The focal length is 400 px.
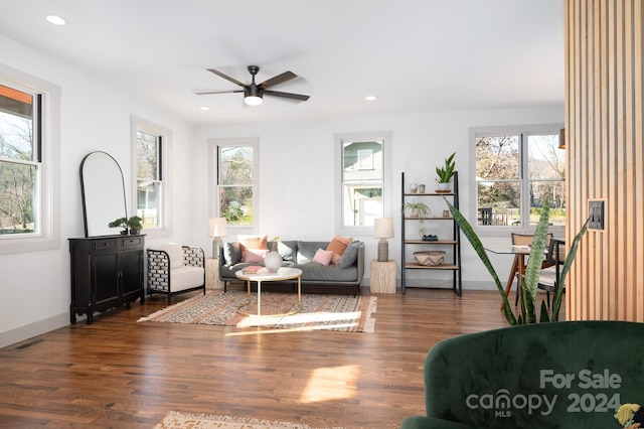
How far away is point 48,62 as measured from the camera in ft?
13.5

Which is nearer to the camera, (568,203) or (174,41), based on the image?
(568,203)

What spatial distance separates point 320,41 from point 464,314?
3.39 meters

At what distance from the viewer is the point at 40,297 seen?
400 centimetres

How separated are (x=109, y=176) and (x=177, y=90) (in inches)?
55.1

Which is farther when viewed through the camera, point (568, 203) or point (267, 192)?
point (267, 192)

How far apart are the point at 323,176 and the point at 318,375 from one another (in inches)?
166

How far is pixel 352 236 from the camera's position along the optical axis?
21.7 feet

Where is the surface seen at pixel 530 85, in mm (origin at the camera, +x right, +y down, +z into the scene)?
(2618, -1621, 4992)

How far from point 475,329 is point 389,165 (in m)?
3.16

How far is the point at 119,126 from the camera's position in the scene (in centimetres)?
519

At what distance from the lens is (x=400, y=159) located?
6.46 metres

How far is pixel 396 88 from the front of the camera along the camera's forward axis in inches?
202

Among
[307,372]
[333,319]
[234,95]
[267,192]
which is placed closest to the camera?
[307,372]

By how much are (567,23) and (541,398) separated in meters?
1.83

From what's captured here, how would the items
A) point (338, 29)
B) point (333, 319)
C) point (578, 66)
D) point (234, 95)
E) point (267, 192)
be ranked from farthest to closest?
1. point (267, 192)
2. point (234, 95)
3. point (333, 319)
4. point (338, 29)
5. point (578, 66)

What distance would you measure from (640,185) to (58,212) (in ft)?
15.8

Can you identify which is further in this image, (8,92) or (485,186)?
(485,186)

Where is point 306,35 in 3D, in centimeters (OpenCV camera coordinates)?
(-14, -162, 361)

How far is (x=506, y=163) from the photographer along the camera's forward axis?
627cm

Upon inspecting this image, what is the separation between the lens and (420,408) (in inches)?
94.0

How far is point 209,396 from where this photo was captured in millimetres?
2564

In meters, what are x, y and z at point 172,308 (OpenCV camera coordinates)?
(-1.85, 1.16, 4.92)
